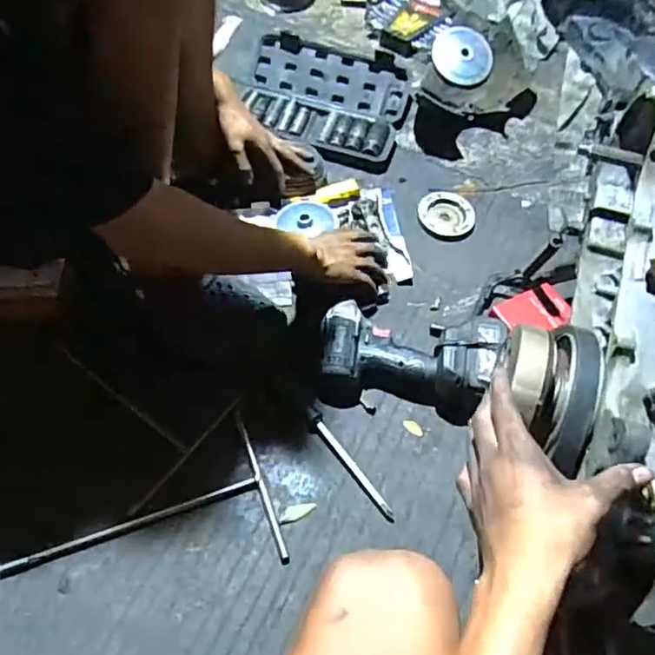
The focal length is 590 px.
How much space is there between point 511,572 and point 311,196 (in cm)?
69.9

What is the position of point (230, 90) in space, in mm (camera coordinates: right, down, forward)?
(-137, -336, 841)

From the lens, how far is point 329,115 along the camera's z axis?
3.346 ft

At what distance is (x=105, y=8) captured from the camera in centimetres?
50.9

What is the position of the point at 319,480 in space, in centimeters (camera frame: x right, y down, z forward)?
(-1.0, 19.0, 73.3)

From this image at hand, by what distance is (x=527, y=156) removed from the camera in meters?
1.012

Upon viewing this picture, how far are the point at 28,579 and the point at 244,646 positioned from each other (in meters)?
0.252

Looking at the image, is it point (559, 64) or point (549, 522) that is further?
point (559, 64)

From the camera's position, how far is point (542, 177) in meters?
1.004

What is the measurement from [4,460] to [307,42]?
0.829 m

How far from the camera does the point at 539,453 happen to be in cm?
41.0

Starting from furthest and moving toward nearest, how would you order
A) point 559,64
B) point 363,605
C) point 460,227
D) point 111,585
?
1. point 559,64
2. point 460,227
3. point 111,585
4. point 363,605

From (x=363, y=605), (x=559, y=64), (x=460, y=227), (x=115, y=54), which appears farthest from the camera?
(x=559, y=64)

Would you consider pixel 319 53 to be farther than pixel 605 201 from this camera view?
Yes

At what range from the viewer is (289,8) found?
1148mm

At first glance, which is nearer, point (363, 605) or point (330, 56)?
point (363, 605)

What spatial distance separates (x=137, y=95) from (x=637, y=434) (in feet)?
1.701

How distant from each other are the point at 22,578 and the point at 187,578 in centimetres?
18.0

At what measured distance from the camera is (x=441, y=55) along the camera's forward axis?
41.19 inches

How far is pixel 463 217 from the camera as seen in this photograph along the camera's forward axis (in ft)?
3.145

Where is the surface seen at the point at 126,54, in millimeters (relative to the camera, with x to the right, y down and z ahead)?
(-181, -246, 535)

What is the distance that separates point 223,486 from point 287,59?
2.456 feet

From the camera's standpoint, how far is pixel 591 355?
19.21 inches
